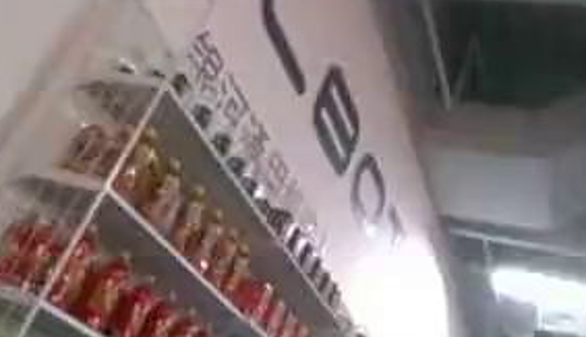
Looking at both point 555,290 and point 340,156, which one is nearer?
point 340,156

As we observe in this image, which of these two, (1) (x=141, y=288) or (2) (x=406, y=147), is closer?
(1) (x=141, y=288)

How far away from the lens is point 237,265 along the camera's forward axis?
8.014 ft

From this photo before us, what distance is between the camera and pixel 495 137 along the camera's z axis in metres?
4.839

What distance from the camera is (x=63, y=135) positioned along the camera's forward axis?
77.32 inches

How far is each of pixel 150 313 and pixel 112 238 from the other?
0.247 meters

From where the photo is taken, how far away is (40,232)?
1.769 meters

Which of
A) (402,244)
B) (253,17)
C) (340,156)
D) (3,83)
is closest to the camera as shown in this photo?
(3,83)

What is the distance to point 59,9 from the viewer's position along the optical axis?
2.009 m

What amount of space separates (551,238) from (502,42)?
1879 mm

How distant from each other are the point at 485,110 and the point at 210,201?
10.429 feet

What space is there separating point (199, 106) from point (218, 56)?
2.437ft

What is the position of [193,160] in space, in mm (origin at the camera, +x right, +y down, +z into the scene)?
(-304, -25, 2184)

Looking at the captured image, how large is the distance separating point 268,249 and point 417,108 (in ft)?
8.888

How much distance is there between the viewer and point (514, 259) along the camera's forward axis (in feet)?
21.919

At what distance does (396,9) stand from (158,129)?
2.748 m

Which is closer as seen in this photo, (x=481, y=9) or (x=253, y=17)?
(x=253, y=17)

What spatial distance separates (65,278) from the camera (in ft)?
5.941

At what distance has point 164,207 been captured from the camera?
2.064m

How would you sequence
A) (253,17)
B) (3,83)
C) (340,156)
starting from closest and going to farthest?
(3,83) → (253,17) → (340,156)

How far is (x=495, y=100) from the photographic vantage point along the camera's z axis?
509.5 centimetres

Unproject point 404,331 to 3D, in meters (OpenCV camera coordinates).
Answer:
(0.940, 1.365, 5.640)

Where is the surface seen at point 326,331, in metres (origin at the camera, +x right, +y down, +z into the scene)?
(0.176, 0.841, 3.512)
